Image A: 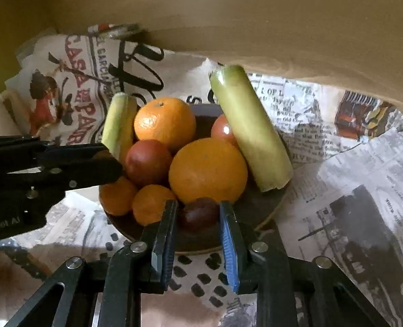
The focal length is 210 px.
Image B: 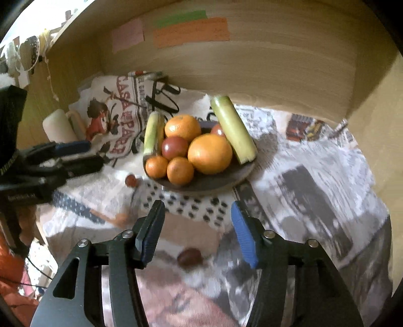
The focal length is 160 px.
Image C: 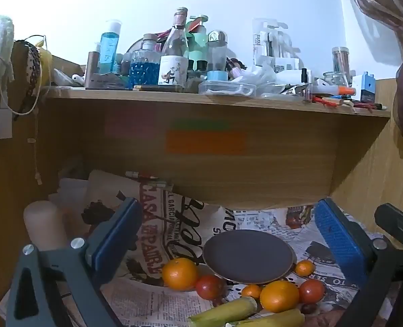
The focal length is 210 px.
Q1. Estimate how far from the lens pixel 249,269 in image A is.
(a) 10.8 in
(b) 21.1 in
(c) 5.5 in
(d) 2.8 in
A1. d

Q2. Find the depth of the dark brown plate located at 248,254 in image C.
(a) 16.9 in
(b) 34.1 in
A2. a

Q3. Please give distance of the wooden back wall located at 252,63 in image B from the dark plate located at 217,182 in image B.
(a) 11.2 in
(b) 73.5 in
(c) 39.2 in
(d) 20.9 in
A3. a

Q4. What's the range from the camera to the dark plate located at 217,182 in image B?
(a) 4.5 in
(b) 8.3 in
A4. b

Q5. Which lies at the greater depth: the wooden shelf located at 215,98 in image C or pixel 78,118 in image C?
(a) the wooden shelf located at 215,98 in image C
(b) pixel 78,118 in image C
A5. b

